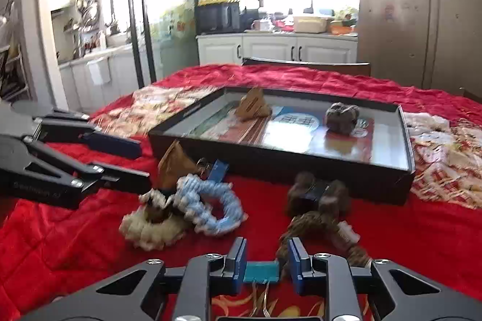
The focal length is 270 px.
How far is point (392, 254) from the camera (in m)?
0.204
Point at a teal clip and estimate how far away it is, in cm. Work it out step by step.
Pixel: (261, 272)
Opposite edges: (260, 261), (261, 284)
Apparent span = √((261 - 260)² + (284 - 261)²) = 23 px
Real span ≈ 1.7 cm
Depth = focal length × real span / apparent span = 270 × 1.7 / 23 = 20.0 cm
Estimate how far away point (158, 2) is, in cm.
177.2
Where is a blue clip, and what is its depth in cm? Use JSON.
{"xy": [217, 169], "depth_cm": 30.1}
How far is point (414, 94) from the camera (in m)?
0.567
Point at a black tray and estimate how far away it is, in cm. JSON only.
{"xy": [281, 167], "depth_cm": 28.2}
